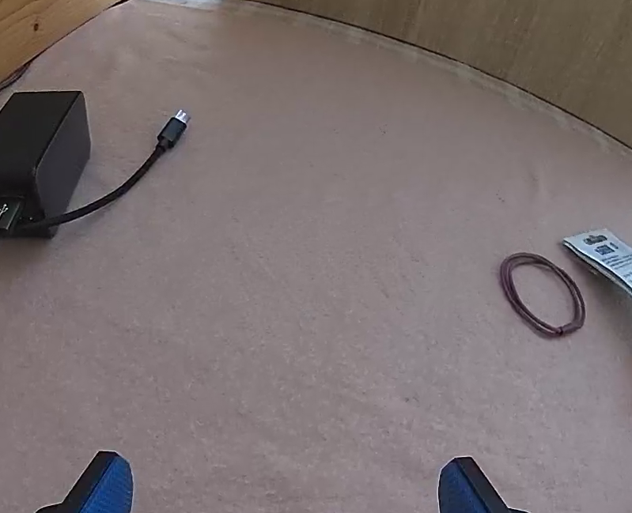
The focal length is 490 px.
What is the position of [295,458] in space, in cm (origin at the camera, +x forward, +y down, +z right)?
(15.7, 6.9, -0.7)

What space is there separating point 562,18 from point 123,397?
0.442 metres

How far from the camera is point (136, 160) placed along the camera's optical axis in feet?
0.776

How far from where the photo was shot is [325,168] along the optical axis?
0.850 ft

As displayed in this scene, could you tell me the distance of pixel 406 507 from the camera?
153mm

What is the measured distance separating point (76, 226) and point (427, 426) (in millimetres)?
174

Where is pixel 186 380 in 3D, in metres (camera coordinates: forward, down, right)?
(0.168, 0.044, -0.047)

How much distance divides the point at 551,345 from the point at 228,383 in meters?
0.155

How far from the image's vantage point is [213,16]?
1.205 ft

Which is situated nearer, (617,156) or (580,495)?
(580,495)

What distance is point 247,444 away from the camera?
157 millimetres

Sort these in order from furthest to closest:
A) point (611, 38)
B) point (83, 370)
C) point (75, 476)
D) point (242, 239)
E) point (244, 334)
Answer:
point (611, 38) → point (242, 239) → point (244, 334) → point (83, 370) → point (75, 476)

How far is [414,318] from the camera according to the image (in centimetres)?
20.7

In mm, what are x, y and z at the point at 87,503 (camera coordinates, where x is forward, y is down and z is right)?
(79, 47, -45)

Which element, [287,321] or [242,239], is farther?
[242,239]

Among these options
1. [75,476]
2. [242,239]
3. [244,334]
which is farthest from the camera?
[242,239]

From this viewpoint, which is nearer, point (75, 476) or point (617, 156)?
point (75, 476)

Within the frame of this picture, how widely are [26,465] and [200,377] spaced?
0.072 m

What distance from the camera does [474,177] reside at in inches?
11.34

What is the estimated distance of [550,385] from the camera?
20.1 cm

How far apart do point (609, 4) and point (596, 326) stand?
0.307m

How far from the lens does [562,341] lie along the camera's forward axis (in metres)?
0.220

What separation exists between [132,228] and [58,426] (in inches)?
3.74
